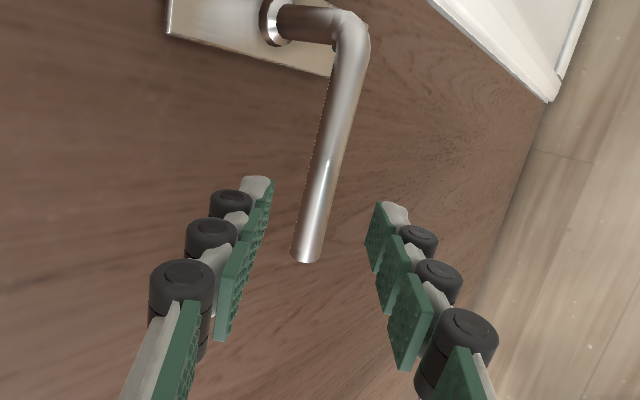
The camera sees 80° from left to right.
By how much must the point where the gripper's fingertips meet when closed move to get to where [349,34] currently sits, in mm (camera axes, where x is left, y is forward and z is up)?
(-12, 17, 85)

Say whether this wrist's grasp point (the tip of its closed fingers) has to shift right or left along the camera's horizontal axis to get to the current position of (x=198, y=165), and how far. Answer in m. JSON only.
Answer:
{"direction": "left", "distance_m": 0.063}

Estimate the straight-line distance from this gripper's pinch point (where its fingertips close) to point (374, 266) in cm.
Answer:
2.5

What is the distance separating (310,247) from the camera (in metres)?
0.197

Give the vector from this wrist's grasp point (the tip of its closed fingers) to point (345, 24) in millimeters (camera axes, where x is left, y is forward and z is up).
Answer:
(-11, 18, 90)

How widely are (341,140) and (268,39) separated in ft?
0.226

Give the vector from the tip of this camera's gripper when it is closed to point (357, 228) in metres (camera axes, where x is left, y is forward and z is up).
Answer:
(-0.036, 0.219, -0.014)

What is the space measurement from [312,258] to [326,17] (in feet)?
0.385

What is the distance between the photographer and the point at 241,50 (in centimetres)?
18.9

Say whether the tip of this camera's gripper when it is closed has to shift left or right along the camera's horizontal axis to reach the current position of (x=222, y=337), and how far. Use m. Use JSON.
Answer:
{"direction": "left", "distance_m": 0.027}

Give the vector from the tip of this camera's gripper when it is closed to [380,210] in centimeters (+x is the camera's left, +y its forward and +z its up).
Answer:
(-2.4, 0.7, 0.9)

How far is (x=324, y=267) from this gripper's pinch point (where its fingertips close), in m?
0.199

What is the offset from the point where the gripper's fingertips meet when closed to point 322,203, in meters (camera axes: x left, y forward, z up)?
(-0.001, 0.037, 0.011)

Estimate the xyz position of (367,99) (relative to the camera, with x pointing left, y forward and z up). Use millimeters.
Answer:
(-38, 305, 80)

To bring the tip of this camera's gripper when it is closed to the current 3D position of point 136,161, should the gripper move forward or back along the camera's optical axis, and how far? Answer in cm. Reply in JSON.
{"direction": "forward", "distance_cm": 2.2}

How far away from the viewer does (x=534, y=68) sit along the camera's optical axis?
0.675 meters

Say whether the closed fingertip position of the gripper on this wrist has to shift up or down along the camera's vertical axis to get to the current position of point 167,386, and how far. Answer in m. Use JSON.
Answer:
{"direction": "down", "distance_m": 0.018}

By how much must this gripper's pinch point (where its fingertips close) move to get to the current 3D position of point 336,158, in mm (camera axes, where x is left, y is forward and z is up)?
(-7, 29, 32)

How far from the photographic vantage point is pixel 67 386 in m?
0.181
